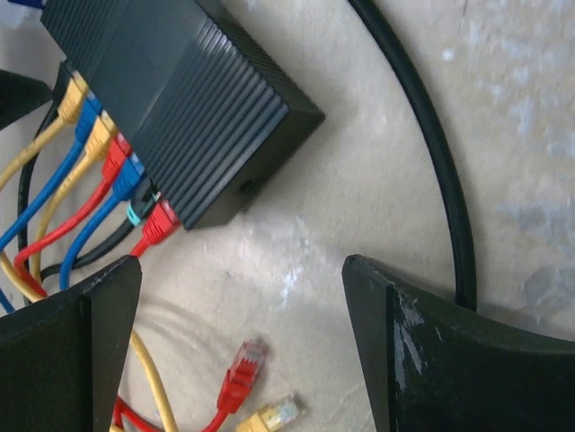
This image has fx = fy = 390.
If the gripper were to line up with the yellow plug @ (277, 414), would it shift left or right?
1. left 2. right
2
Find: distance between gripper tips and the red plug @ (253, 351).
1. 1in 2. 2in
2
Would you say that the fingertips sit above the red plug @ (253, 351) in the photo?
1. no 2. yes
2
